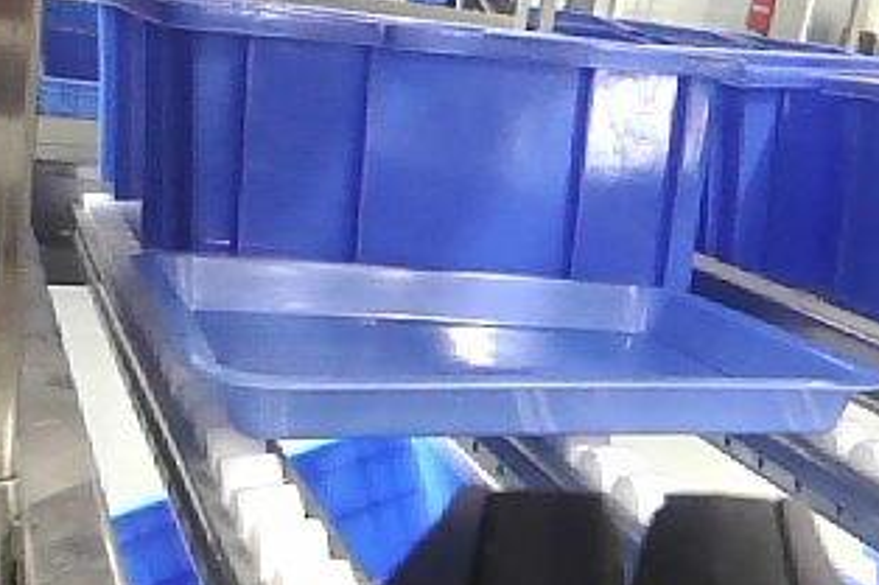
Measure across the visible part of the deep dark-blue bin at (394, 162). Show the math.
True size ≈ 13.9 cm
Opposite edges: (386, 265), (405, 22)
Size in the image = √((405 − 386)² + (265 − 22)²) = 244 px
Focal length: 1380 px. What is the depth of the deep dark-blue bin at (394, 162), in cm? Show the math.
Depth = focal length × true size ÷ size in the image = 1380 × 13.9 ÷ 244 = 78.6 cm
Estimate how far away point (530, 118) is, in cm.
82.4
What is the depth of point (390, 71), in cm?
78.7
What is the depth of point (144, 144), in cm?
77.5
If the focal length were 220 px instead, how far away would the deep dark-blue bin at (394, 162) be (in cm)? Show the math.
Depth = focal length × true size ÷ size in the image = 220 × 13.9 ÷ 244 = 12.5 cm
